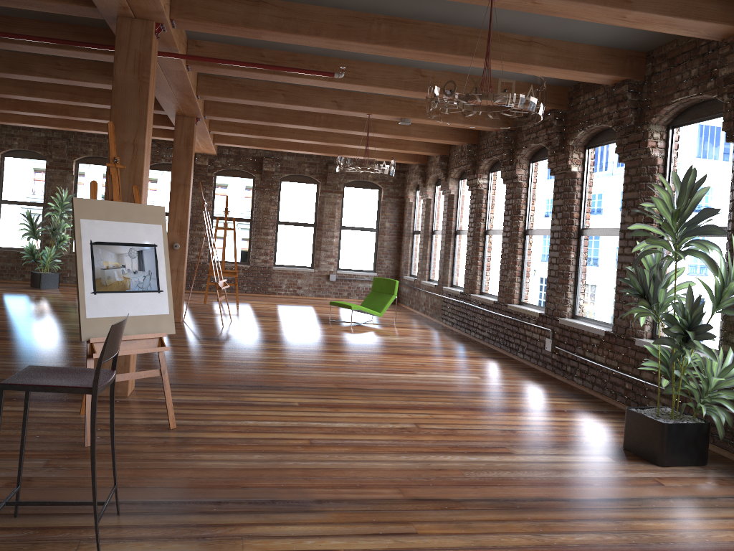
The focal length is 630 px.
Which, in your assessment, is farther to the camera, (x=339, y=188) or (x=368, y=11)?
(x=339, y=188)

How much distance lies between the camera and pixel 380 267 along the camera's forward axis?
1507 centimetres

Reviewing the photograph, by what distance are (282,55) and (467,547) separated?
17.5ft

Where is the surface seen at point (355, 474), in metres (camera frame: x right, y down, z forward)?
(-0.07, 1.38, 3.84)

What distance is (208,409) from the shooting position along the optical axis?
5.02m

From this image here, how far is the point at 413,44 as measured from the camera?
5591 millimetres

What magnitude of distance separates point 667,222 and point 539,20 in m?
2.14

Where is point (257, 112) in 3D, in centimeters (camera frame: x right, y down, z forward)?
(-166, -202, 967)

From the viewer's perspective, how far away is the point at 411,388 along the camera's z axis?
626 centimetres

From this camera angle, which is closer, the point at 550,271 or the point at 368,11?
the point at 368,11

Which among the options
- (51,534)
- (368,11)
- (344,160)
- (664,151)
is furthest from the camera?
(344,160)

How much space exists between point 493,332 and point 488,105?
17.6 feet

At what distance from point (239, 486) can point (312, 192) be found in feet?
38.2

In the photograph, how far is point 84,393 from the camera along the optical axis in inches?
105

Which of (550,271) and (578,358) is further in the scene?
(550,271)

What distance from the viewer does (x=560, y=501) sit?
3647mm

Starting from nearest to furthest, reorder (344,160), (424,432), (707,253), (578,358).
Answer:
(707,253) < (424,432) < (578,358) < (344,160)

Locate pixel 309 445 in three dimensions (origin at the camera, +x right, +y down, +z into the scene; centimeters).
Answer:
(-39, 135, 431)

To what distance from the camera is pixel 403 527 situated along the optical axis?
317 centimetres

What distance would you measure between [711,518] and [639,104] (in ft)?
12.6

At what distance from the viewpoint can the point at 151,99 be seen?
5308 millimetres

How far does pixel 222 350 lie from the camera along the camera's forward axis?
7.54 metres

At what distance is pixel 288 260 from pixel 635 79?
32.7ft
